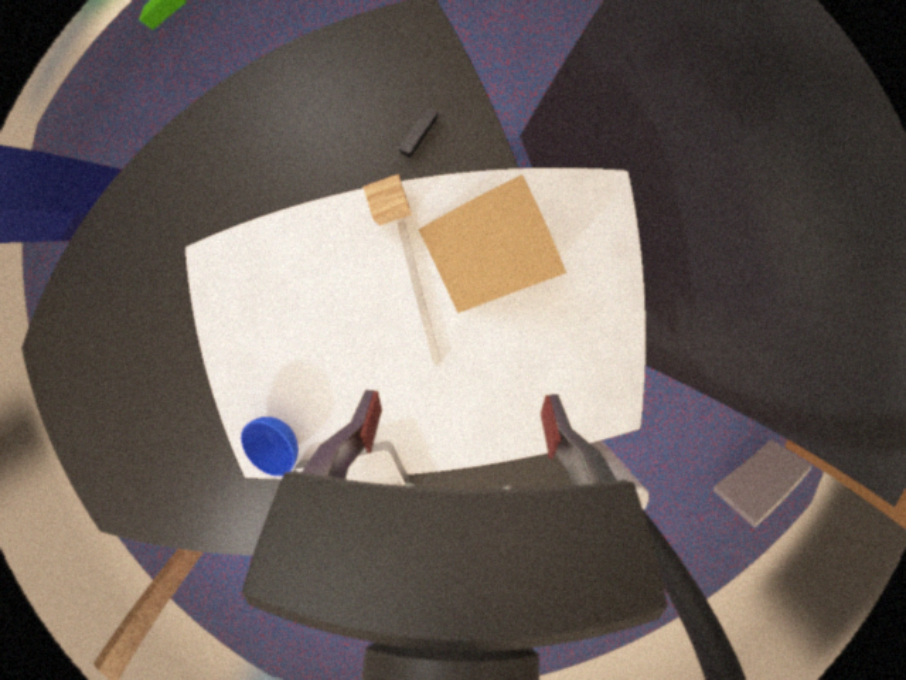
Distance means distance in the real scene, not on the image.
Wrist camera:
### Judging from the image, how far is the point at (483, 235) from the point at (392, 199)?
Around 10.4 cm

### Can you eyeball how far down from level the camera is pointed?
Around 79 deg

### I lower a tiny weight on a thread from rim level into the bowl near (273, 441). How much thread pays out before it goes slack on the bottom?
Around 4.3 cm

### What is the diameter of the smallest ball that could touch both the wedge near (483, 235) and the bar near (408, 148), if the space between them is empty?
Around 8.7 cm

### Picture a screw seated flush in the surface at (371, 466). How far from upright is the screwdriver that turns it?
Around 0 deg

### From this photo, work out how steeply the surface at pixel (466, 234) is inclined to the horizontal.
Around 29 deg

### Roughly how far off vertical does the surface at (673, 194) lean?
Around 0 deg

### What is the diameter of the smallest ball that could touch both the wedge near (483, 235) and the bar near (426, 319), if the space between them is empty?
Around 1.3 cm

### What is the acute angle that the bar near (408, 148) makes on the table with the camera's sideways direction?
Around 61 deg

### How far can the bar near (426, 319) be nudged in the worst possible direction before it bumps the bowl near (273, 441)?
Around 21.2 cm

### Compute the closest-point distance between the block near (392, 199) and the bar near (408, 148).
Around 3.6 cm

